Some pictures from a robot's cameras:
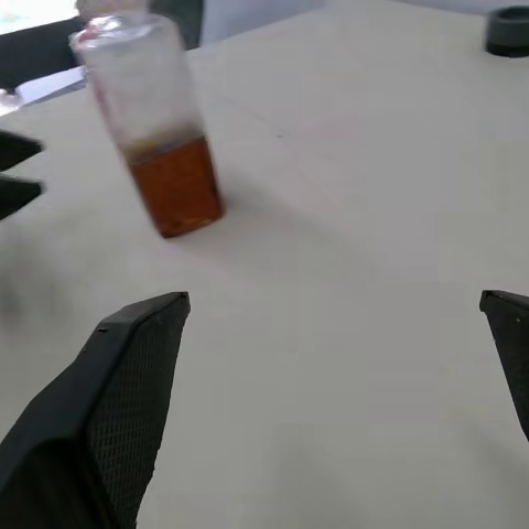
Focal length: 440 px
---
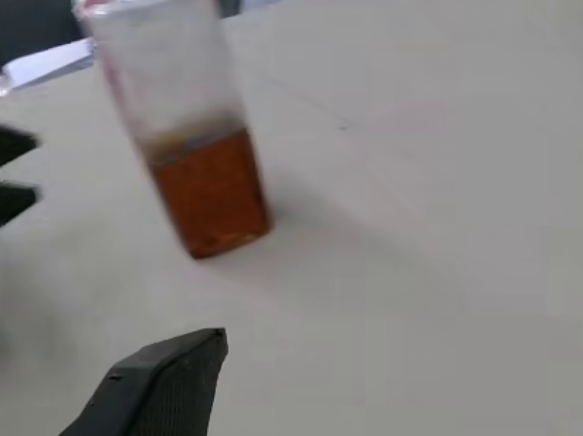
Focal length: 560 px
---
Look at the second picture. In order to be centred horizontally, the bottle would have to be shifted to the right.
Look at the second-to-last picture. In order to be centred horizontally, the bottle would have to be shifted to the right.
